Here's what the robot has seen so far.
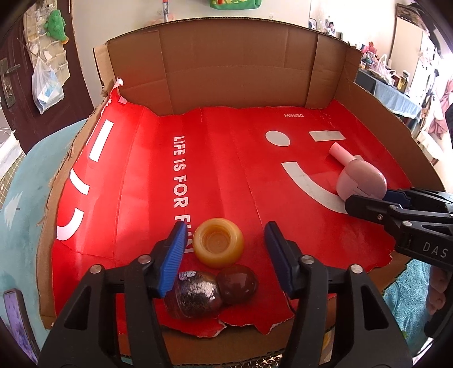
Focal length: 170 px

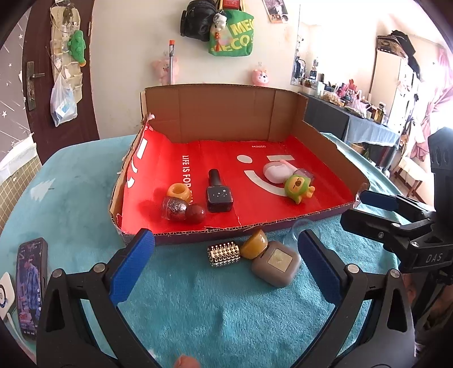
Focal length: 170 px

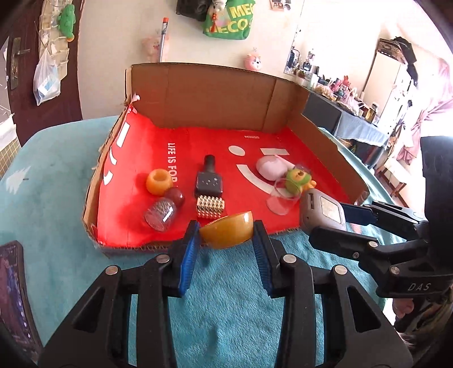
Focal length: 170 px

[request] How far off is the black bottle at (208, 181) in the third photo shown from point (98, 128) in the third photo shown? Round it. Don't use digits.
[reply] Thirty centimetres.
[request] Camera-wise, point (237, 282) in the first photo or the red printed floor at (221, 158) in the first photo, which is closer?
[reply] Point (237, 282) in the first photo.
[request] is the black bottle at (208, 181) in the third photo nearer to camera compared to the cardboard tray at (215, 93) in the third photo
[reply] Yes.
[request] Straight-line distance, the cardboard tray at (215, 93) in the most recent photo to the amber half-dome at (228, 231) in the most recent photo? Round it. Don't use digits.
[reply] Twenty-nine centimetres.
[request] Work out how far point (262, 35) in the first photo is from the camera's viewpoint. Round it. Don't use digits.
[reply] Sixteen centimetres.
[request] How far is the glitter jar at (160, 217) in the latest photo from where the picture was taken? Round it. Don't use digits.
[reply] Seventeen centimetres.
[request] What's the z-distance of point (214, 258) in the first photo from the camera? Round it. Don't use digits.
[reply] Ten centimetres.
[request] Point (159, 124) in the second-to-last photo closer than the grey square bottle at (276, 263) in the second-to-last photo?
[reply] No.
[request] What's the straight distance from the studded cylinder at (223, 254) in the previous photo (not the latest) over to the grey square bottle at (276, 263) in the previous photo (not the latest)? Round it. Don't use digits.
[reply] Six centimetres.
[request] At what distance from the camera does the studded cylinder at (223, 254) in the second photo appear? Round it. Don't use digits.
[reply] Seventeen centimetres.
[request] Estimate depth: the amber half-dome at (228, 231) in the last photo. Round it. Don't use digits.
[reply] Ten centimetres.
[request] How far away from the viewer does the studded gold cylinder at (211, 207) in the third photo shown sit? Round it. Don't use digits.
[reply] Nineteen centimetres.
